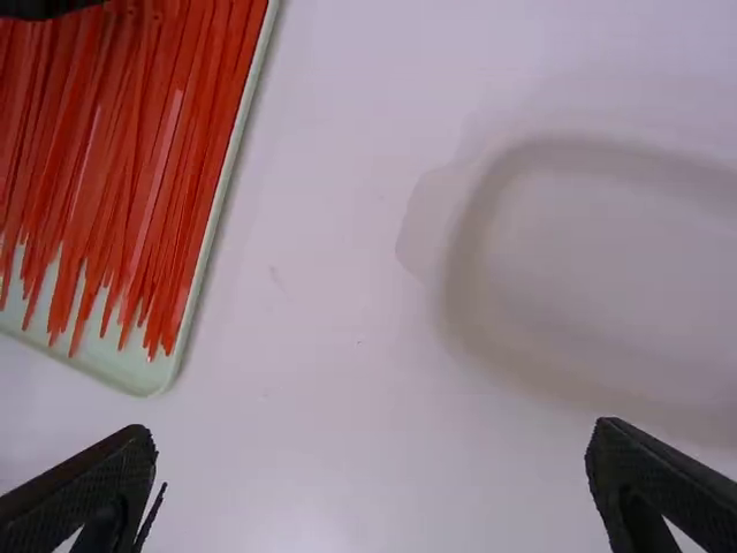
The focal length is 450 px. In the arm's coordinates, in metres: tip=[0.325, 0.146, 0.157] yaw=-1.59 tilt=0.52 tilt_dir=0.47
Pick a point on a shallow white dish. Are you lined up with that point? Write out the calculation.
Shallow white dish: pixel (598, 265)
Where the gripper would land: (455, 337)
Gap right in the picture ~ 0.081 m
Gap up in the picture ~ 0.043 m
Picture right, in the arm's axes = (cos(yaw), sin(yaw)) = (cos(-1.59), sin(-1.59)) = (-0.019, -1.000)
Picture up, in the arm's axes = (-sin(yaw), cos(yaw)) = (1.000, -0.019)
Move = gap right * picture right + gap up * picture up = 0.081 * (-0.019, -1.000) + 0.043 * (1.000, -0.019) = (0.041, -0.082) m
New position = tip + move = (0.325, 0.146) + (0.041, -0.082) = (0.366, 0.064) m
Length of the move = sqrt(0.041**2 + (-0.082)**2) = 0.092 m
Lined up (within 0.02 m)? 0.092 >= 0.02, so no
